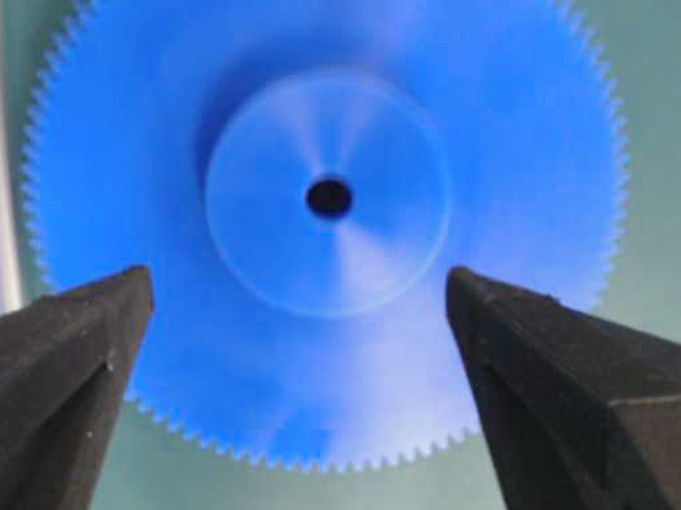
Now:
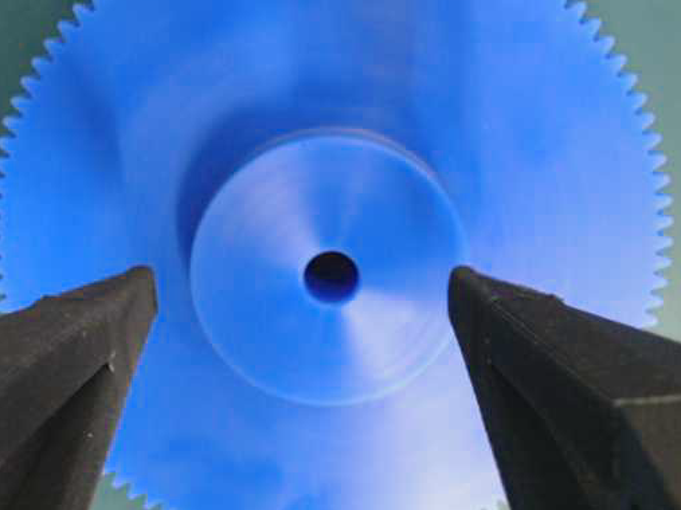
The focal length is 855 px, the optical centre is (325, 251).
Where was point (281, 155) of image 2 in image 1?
[290, 90]
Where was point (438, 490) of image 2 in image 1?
[418, 409]
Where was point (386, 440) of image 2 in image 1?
[372, 359]
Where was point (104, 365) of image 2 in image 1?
on the gripper
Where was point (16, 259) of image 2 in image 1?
[50, 181]
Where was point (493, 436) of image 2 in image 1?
on the gripper
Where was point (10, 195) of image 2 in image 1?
[50, 123]
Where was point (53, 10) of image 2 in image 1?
out of view
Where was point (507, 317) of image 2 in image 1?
on the gripper
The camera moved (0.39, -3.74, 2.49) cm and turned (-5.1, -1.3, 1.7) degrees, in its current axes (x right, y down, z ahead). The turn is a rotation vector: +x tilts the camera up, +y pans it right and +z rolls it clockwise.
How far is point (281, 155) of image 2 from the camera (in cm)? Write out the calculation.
Match in image 1: (290, 90)
Lens distortion: small
With the camera's turn undone = (290, 90) rotated by (5.1, 1.3, -1.7) degrees = (303, 11)
Shift in y = 11 - 155 = -144 px
Pixels from centre = 11 - 251 = -240 px
Depth = (focal length * move down - pixels from centre * move ahead) / shift = (855 * (-3.74) - (-240) * 2.49) / (-144) = (-3197.7 - (-597.6)) / (-144) = -2600.1 / (-144) = 18.1 cm
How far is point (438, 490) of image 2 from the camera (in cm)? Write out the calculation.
Match in image 1: (418, 409)
Lens distortion: small
With the camera's turn undone = (418, 409) rotated by (5.1, 1.3, -1.7) degrees = (440, 329)
Shift in y = 329 - 490 = -161 px
Pixels from centre = 329 - 251 = 78 px
Depth = (focal length * move down - pixels from centre * move ahead) / shift = (855 * (-3.74) - 78 * 2.49) / (-161) = (-3197.7 - 194.22) / (-161) = -3391.92 / (-161) = 21.1 cm
